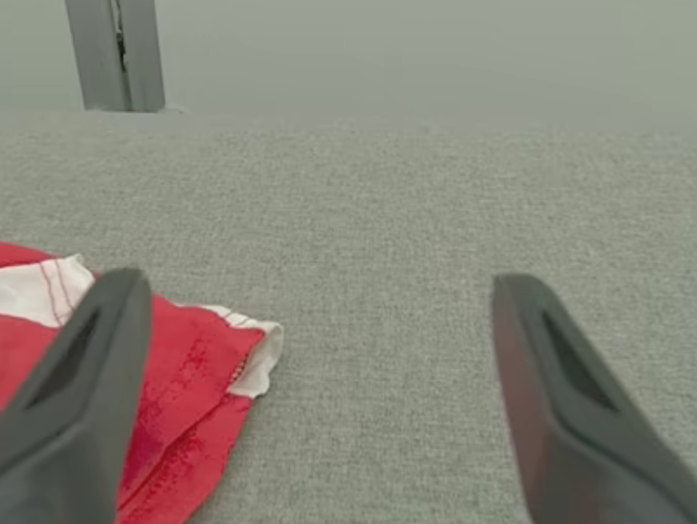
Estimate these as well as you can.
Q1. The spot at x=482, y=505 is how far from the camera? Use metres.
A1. 0.238 m.

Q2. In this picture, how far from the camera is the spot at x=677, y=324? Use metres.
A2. 0.306 m.

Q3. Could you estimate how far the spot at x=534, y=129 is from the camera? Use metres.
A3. 0.441 m.

